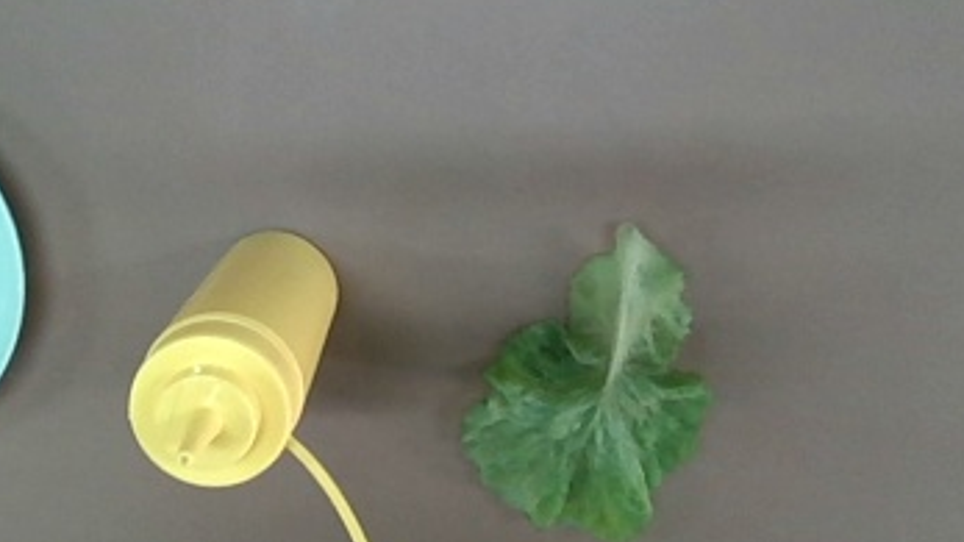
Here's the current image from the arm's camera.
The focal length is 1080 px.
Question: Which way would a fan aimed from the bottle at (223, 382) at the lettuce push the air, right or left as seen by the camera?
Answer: right

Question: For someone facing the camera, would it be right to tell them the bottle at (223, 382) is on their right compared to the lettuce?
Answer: yes

